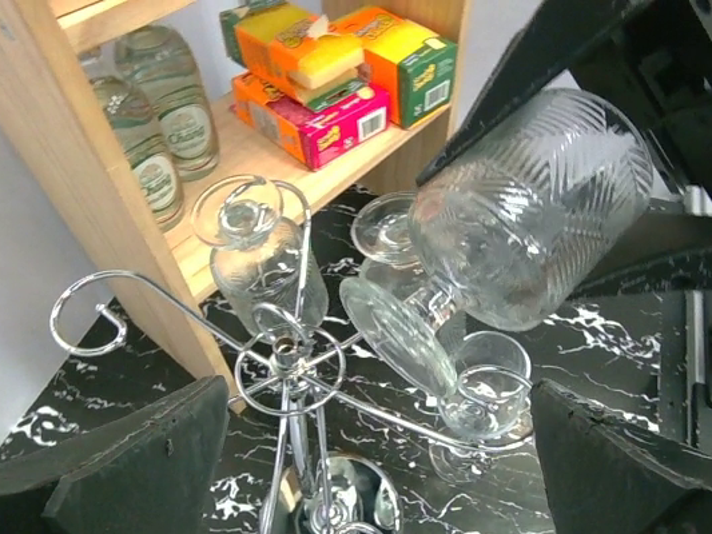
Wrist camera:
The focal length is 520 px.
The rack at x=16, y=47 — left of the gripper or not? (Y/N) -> Y.
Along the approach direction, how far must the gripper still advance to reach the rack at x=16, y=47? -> The gripper's remaining advance to be level with the rack at x=16, y=47 is 202 mm.
